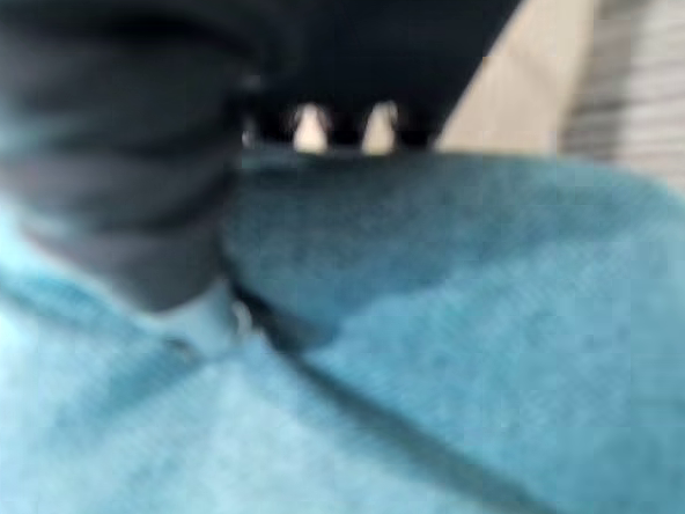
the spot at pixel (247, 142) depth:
11.1 centimetres
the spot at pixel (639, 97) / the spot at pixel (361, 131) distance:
43.9 centimetres
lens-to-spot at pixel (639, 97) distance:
40.8 centimetres
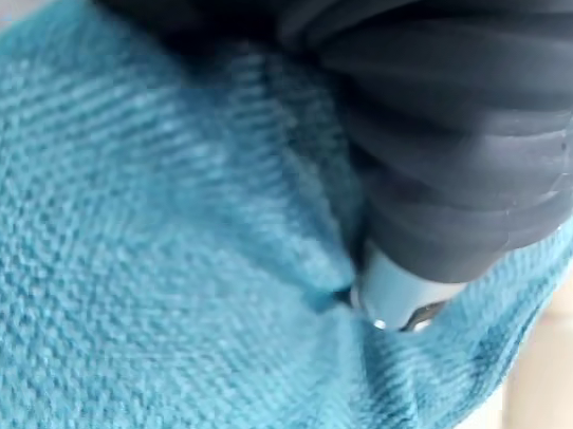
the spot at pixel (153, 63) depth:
8.5 centimetres
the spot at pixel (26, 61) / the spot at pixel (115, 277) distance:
5.4 centimetres
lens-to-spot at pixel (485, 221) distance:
8.4 centimetres
